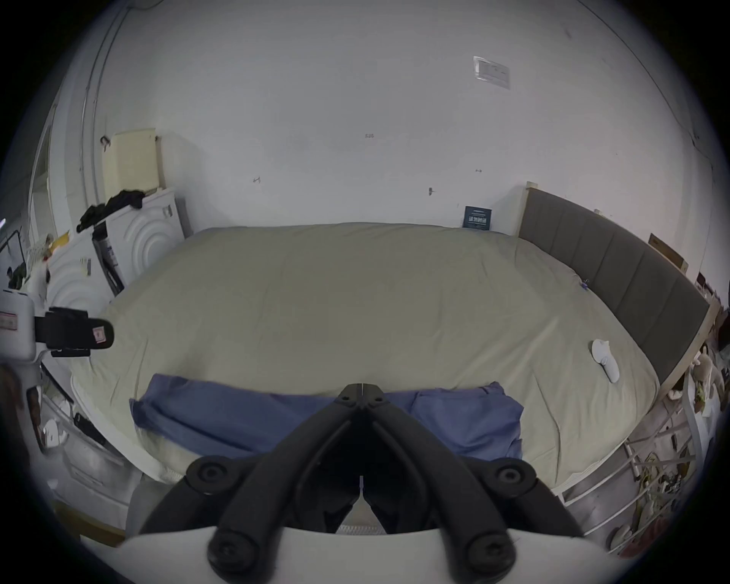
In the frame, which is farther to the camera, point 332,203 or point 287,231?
point 332,203

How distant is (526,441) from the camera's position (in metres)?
0.229

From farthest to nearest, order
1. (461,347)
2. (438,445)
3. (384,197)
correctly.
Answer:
1. (384,197)
2. (461,347)
3. (438,445)

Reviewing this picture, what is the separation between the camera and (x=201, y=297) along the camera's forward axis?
0.534m

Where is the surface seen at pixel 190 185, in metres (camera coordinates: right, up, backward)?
(-1.190, 0.732, -1.036)

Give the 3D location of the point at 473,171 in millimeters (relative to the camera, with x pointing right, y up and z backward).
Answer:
(598, 670, -982)

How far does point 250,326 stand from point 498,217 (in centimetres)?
137.4

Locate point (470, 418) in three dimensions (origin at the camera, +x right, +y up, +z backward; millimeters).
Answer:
(144, -172, -243)

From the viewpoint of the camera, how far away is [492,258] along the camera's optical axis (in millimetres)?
747

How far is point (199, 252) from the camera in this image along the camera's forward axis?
81.3cm

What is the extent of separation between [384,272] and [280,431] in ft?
1.649

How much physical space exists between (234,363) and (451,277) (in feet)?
2.029

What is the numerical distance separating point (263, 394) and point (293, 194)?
1.098 m

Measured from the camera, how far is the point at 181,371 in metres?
0.326

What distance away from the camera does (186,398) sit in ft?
0.907

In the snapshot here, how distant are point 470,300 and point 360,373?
0.360 metres

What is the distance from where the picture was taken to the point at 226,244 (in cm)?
87.8

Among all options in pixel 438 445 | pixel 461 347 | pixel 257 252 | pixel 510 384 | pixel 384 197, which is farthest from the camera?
pixel 384 197

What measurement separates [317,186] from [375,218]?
37.1cm

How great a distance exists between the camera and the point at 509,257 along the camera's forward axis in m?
0.765

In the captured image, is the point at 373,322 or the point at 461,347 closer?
the point at 461,347

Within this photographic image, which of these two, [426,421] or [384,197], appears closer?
[426,421]

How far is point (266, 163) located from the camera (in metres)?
0.998
